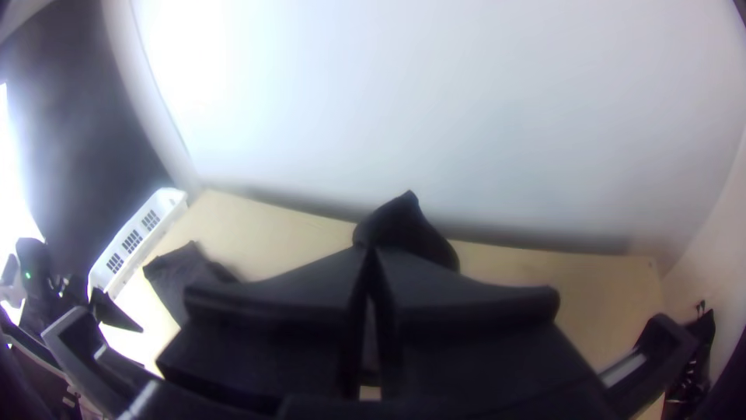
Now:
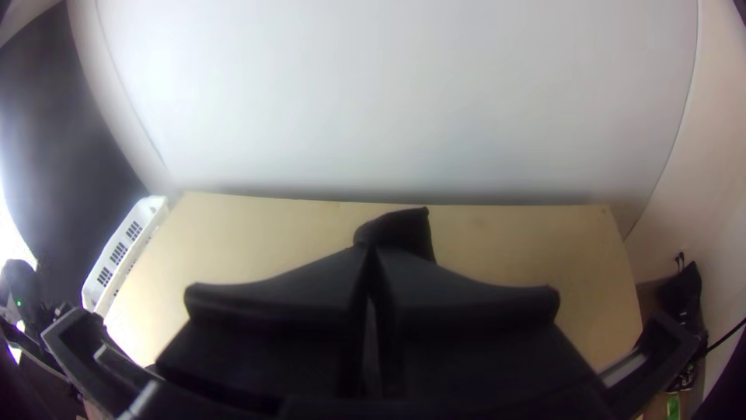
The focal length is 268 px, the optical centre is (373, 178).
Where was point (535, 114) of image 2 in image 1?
[597, 151]
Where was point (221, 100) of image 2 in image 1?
[250, 97]
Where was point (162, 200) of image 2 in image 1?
[182, 194]
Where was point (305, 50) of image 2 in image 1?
[350, 50]
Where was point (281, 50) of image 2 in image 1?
[322, 48]
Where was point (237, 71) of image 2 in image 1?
[270, 67]
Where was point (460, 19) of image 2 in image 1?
[533, 35]
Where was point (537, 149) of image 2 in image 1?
[592, 189]
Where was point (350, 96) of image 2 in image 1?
[398, 109]
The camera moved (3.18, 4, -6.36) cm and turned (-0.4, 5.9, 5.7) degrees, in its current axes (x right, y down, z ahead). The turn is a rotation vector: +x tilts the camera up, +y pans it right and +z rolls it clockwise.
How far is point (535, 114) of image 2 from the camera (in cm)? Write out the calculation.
Match in image 1: (597, 151)
Lens distortion: too large to triangulate
Depth by eye ≈ 45.5 cm
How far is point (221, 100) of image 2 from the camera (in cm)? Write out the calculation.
Match in image 1: (250, 97)
Lens distortion: too large to triangulate
Depth by eye ≈ 62.4 cm
